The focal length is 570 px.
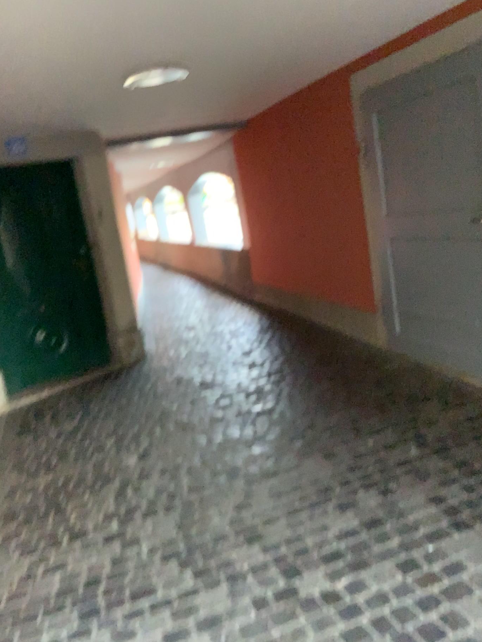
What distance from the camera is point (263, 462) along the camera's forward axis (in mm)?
3005

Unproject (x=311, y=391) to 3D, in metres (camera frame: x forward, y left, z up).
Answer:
(3.92, -0.48, -0.48)

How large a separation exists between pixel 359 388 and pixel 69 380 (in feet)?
8.19

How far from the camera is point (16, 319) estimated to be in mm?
4729

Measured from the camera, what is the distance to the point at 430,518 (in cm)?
232

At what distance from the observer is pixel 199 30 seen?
8.79 ft

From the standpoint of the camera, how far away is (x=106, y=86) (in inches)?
124

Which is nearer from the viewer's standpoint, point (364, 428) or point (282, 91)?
point (364, 428)

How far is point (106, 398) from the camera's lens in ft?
14.6

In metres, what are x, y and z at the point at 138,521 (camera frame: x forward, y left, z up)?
(2.64, 0.47, -0.92)

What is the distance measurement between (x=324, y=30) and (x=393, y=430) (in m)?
2.21

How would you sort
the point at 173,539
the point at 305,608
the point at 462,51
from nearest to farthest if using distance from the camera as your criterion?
the point at 305,608, the point at 173,539, the point at 462,51

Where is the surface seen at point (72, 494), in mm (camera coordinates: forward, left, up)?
(2990, 882, -908)

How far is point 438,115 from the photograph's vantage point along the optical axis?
3.27 m

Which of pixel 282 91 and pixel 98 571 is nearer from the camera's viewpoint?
pixel 98 571

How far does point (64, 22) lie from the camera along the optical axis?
2239 millimetres

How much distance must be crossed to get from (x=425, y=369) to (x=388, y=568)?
2055 mm

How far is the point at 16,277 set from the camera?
4771 mm

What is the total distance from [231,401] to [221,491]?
4.04ft

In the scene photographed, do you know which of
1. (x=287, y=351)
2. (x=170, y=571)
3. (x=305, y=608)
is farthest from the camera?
(x=287, y=351)

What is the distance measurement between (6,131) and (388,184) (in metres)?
2.56

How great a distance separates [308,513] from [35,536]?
4.14 feet

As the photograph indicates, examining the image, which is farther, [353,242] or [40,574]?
[353,242]
